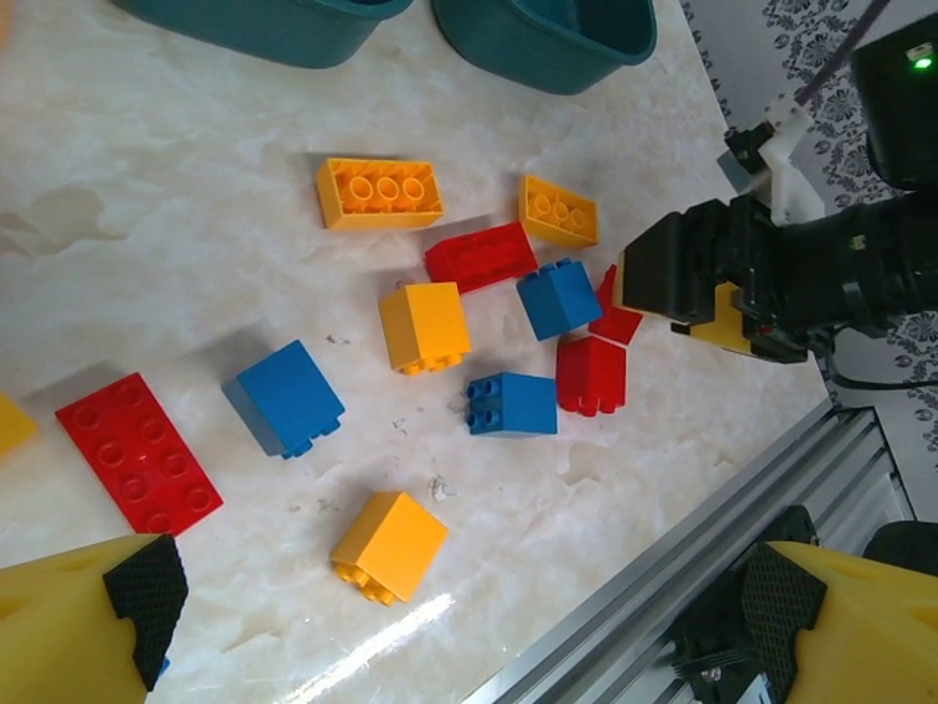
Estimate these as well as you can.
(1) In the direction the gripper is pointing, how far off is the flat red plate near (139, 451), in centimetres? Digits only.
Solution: 11.2
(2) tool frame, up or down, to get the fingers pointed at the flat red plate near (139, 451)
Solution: down
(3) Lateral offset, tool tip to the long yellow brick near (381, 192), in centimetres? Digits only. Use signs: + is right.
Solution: -4.5
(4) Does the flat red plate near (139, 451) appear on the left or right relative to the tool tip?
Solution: left
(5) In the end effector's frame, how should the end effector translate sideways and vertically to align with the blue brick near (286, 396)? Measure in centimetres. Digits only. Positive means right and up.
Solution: [-7.5, -5.0]
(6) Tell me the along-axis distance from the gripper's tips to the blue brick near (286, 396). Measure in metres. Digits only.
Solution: 0.142
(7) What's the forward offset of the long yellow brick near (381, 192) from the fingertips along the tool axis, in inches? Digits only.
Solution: 10.0
